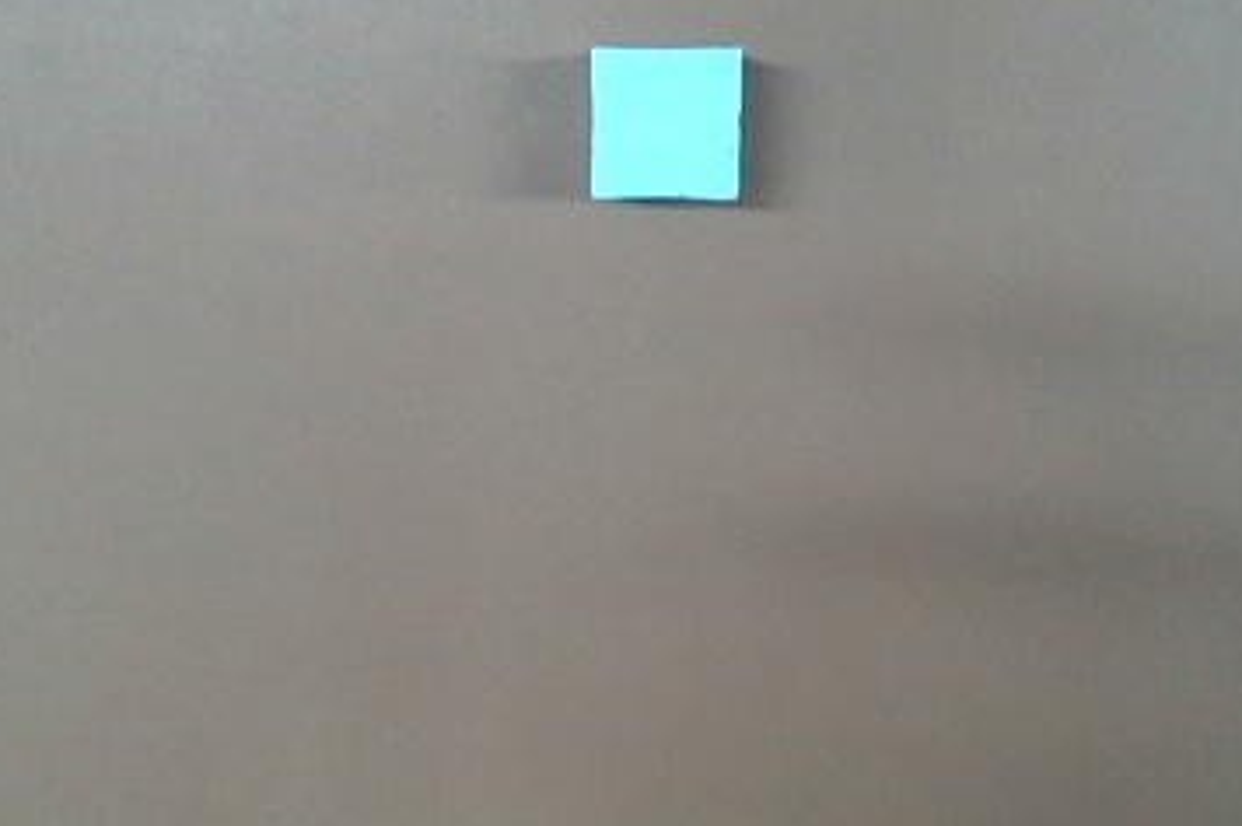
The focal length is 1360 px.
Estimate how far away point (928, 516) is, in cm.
61.9
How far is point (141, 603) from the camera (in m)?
0.65
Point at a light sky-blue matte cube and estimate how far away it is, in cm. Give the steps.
Position in the image: (669, 99)
Edge pixels: (668, 47), (668, 197)
Size in pixels = 197 - 47 = 150 px
Physical size ≈ 5.8 cm
Depth = focal length × physical size / size in pixels = 1360 × 5.8 / 150 = 52.6 cm
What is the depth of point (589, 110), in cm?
58.6
